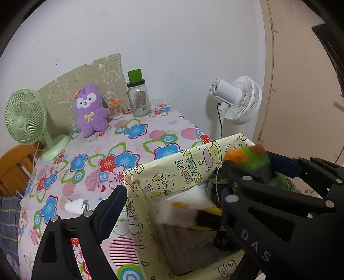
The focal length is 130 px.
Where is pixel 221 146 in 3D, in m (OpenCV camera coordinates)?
(0.073, -0.006, 0.193)

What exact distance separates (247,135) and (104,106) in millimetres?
1247

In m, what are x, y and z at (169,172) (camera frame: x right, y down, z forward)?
(-0.006, 0.030, 0.182)

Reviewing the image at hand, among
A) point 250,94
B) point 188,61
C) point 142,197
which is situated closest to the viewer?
point 142,197

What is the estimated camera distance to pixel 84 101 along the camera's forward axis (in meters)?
0.410

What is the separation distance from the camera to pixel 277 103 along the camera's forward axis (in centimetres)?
75.4

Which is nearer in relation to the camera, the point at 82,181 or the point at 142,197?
the point at 142,197

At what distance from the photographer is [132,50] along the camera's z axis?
440 mm

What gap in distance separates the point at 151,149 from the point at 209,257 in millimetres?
281

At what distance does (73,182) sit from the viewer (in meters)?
0.275

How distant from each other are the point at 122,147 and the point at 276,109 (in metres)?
1.112

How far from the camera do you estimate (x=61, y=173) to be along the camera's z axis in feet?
0.993

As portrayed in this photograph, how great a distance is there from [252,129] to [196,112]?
723mm

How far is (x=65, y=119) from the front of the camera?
0.468m

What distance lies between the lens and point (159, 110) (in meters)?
0.537

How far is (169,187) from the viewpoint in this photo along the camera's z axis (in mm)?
200

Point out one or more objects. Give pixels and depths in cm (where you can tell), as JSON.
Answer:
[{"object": "yellow-and-white soft pack", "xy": [187, 212]}, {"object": "flowered worktop", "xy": [137, 131], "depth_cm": 42.0}]

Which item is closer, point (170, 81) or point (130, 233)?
point (130, 233)
